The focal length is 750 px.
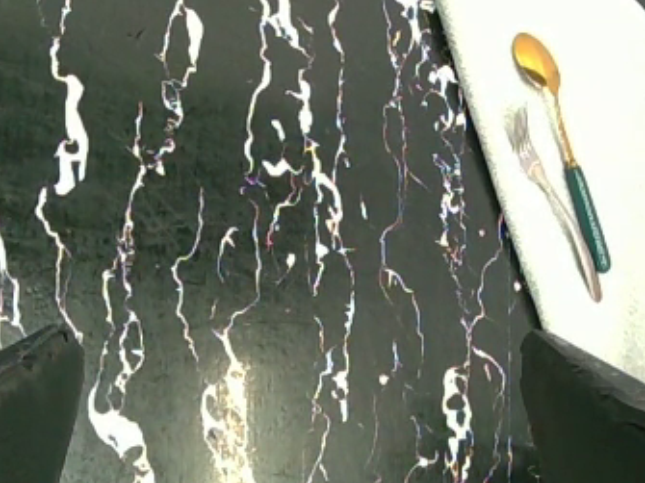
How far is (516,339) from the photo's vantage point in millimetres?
500

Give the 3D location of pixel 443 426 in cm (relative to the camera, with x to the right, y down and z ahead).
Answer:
(7.2, 11.0, 44.8)

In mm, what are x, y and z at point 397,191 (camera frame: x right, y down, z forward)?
(44, -29, 441)

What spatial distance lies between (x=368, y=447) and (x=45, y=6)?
10.73 inches

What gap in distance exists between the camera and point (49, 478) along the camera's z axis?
0.424 ft

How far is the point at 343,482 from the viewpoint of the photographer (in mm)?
396

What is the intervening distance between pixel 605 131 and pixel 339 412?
334 mm

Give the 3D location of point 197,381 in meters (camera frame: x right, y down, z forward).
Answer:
(-0.058, 0.065, 0.348)

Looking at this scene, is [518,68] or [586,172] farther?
[586,172]

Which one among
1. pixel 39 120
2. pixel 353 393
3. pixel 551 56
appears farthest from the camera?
pixel 551 56

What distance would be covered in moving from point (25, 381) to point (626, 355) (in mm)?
542

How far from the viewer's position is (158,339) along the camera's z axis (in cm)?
33.7

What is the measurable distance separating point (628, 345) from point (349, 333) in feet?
0.92

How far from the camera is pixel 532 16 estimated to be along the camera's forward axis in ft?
1.77

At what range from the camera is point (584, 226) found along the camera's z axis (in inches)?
21.66

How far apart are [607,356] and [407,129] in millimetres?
246

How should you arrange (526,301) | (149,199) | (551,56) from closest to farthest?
(149,199) < (526,301) < (551,56)

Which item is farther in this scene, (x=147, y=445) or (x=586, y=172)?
(x=586, y=172)

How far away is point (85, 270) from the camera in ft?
1.05

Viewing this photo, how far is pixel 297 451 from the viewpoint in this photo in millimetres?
380

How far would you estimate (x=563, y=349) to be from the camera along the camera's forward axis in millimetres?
130

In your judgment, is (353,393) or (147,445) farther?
(353,393)

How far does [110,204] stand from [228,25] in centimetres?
11.4
